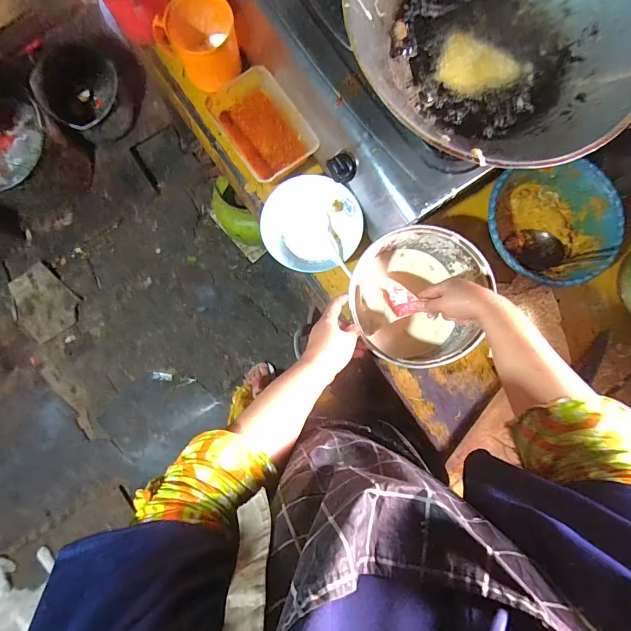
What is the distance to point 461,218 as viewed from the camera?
0.662 meters

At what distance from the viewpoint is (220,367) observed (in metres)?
1.247

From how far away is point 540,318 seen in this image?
2.084ft

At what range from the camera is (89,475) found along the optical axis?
1.186m

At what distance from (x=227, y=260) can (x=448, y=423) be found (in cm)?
94.0

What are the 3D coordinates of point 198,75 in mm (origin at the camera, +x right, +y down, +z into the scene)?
(-198, -407, 637)

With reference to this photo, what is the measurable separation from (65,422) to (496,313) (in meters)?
1.307

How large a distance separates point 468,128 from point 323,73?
226 mm

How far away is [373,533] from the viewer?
0.754 ft

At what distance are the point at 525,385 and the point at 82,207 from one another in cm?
140.3

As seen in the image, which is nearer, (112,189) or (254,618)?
(254,618)

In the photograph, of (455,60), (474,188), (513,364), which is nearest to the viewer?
(513,364)

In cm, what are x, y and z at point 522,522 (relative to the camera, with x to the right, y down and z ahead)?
(15.2, 15.2, 27.6)

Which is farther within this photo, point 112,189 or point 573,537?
point 112,189

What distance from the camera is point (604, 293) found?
677mm

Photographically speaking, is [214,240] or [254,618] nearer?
[254,618]

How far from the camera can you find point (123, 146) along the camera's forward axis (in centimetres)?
129.6

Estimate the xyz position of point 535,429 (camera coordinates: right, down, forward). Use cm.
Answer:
(21.9, 11.3, 37.4)

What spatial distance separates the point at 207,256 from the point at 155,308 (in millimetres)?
252

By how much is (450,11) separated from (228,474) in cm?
66.0

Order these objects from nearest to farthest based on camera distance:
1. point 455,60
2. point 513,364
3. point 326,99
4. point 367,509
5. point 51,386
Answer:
point 367,509
point 513,364
point 455,60
point 326,99
point 51,386

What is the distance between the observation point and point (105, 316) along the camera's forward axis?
1258 mm

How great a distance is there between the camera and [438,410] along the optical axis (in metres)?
0.632
